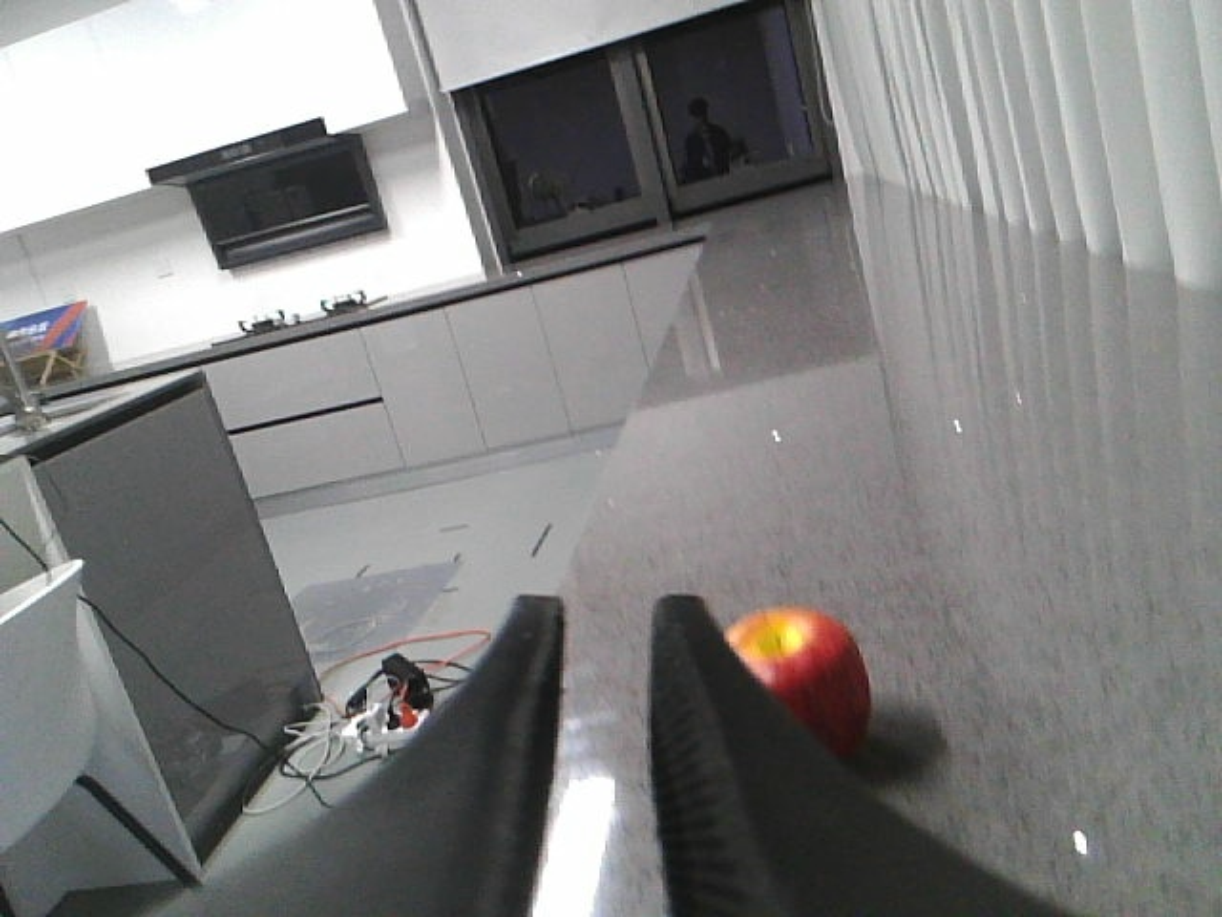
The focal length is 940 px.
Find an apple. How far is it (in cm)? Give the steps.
Pixel: (812, 681)
Opposite edges: (760, 611), (869, 721)
Apparent size = sqrt((869 - 760)^2 + (721 - 611)^2) = 155 px
Real size: about 7.1 cm
Depth = focal length * real size / apparent size = 940 * 7.1 / 155 = 43.1 cm
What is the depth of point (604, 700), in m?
0.557
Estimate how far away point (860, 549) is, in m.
0.664
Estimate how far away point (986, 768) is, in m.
0.417
